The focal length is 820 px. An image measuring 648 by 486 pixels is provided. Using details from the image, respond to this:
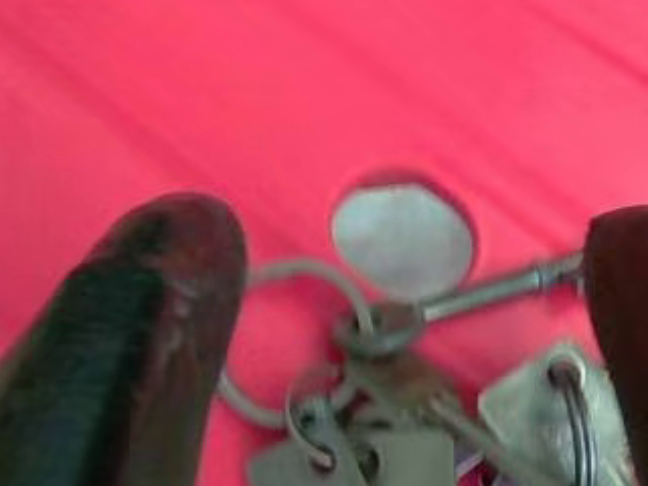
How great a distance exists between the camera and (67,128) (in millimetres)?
184

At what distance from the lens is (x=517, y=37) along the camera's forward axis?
0.188 metres

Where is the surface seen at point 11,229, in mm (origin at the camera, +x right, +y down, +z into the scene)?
(-65, -3, 175)

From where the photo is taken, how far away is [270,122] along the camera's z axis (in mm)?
182

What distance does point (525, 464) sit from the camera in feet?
0.472

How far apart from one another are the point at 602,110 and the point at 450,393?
75 millimetres

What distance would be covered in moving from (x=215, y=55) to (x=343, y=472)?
0.324ft

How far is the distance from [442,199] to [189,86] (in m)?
0.063

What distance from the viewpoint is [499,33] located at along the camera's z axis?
188 mm

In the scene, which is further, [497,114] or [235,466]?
[497,114]

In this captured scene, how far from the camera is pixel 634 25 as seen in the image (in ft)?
0.617

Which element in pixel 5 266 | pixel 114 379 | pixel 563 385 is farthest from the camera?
pixel 5 266

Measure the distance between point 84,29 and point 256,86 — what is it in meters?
0.045

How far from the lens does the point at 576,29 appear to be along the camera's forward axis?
188 millimetres

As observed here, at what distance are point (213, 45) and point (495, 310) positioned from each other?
0.089 meters

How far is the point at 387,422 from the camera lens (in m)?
0.151

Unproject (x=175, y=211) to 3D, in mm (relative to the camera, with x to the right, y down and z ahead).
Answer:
(-16, -3, 90)

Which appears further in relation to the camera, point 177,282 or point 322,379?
point 322,379

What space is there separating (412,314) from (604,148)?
0.193 ft

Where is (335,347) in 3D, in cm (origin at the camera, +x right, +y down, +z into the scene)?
(0.2, 2.1, 16.3)

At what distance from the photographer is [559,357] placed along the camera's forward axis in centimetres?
15.1

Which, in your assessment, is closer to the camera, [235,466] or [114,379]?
[114,379]

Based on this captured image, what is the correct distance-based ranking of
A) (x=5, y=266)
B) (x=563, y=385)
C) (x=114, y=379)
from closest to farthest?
(x=114, y=379) < (x=563, y=385) < (x=5, y=266)
